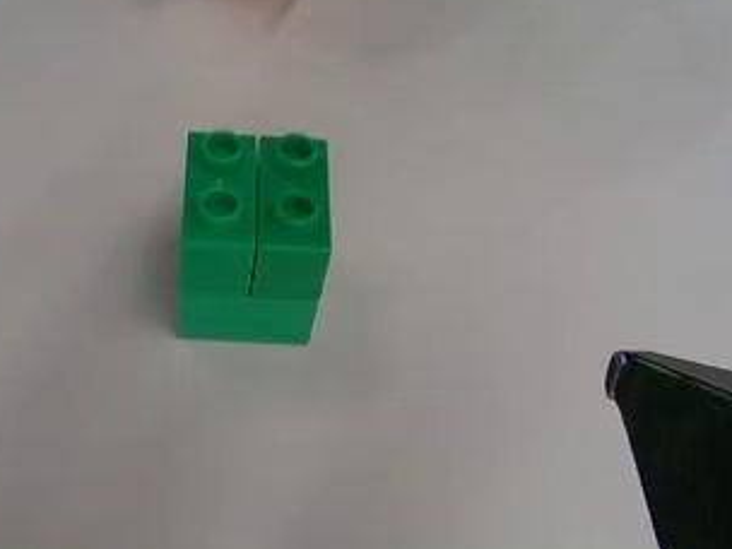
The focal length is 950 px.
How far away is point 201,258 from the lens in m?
0.19

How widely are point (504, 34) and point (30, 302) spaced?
0.16m

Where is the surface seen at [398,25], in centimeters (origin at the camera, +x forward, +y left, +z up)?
(28.8, -0.9, 7.4)

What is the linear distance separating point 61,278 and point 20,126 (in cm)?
5.2

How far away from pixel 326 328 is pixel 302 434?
0.091 ft

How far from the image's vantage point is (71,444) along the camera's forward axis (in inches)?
7.86

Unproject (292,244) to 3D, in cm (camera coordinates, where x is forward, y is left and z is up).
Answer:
(18.7, 1.5, 0.6)

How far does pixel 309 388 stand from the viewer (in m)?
0.21

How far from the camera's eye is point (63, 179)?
0.24 meters

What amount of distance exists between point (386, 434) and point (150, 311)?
0.06m

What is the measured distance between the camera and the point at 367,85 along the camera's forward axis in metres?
0.27

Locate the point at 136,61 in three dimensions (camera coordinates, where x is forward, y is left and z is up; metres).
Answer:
(0.267, 0.066, 0.061)

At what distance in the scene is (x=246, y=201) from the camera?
0.19m

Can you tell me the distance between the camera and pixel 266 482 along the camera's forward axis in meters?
0.20

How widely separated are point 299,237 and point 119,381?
0.189 ft

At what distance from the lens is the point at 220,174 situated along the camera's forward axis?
0.631ft

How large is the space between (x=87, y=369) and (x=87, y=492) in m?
0.03

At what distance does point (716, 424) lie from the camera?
3.41 inches
